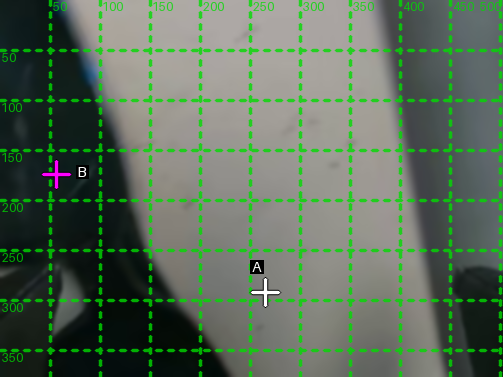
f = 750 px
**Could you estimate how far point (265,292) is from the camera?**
182 mm

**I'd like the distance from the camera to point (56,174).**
150 mm

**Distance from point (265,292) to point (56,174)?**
60 mm

